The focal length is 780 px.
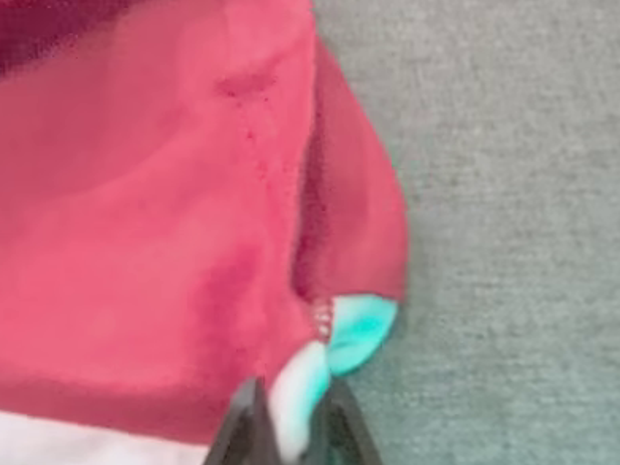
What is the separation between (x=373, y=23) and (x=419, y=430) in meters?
0.10

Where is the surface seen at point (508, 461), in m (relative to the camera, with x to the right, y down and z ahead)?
(0.026, 0.030, 0.101)

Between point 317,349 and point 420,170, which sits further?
point 420,170

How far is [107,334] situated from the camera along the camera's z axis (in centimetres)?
11.1

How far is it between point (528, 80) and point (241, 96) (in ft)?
0.18

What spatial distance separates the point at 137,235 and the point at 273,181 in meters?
0.02

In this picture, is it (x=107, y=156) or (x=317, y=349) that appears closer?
(x=317, y=349)

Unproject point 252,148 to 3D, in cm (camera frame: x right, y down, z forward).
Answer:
(-1.0, -1.4, 13.5)

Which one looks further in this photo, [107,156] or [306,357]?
[107,156]

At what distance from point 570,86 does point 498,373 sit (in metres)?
0.07

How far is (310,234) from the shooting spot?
0.12 m

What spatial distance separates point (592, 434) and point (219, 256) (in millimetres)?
58

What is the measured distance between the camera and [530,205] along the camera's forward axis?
130 millimetres

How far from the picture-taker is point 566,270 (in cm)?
12.1

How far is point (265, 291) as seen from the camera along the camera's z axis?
11.4 cm

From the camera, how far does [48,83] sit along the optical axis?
0.15 meters

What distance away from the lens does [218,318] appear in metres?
0.11

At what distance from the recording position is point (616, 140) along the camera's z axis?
14.0 centimetres

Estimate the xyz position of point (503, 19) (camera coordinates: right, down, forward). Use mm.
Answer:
(39, -43, 168)

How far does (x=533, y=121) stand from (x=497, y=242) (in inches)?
1.22

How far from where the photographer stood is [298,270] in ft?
0.38
